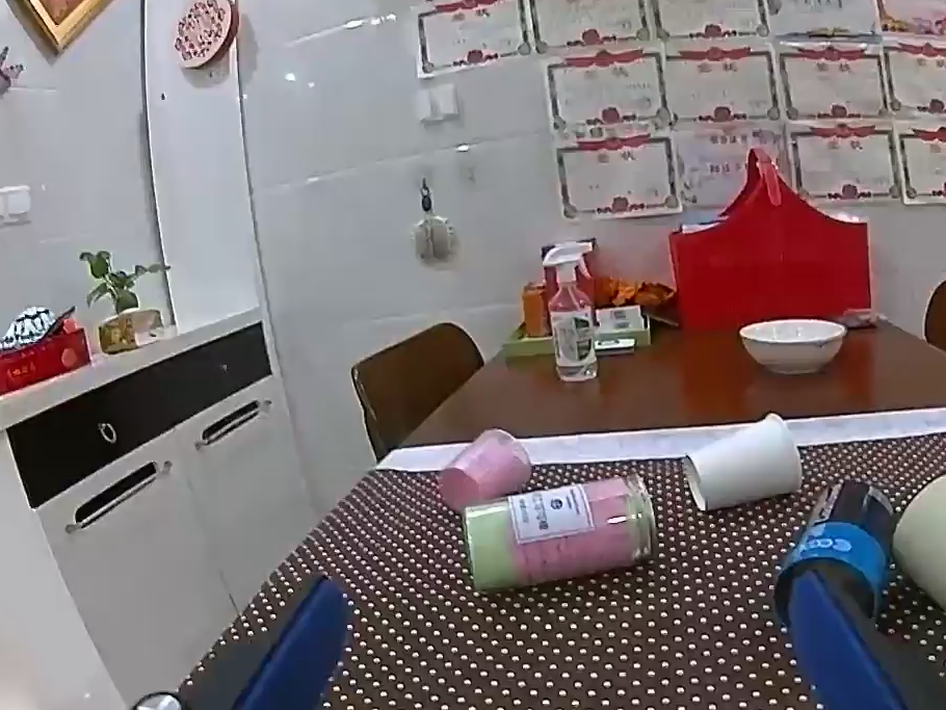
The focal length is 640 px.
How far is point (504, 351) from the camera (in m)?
1.274
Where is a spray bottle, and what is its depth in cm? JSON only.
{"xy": [568, 310], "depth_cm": 101.5}
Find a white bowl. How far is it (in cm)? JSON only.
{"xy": [787, 343], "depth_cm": 88.5}
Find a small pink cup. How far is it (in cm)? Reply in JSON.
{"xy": [493, 465], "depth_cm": 59.1}
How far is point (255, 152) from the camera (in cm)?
148.3
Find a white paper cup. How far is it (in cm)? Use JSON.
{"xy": [746, 465], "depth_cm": 52.4}
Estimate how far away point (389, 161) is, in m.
1.456
